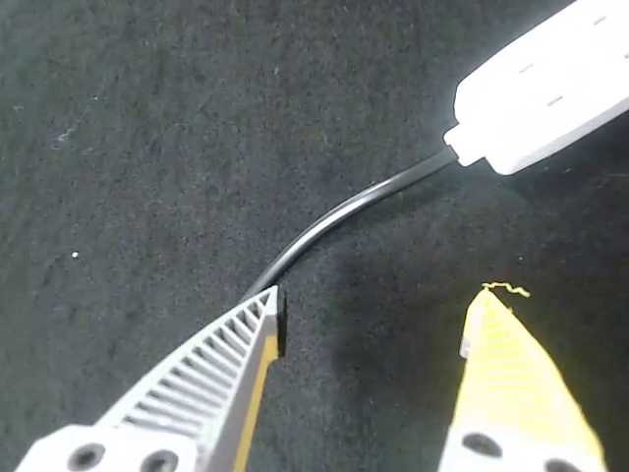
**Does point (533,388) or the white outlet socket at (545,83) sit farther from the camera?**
the white outlet socket at (545,83)

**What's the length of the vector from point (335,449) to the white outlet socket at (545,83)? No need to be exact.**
119 millimetres

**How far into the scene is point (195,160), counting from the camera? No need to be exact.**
166 millimetres

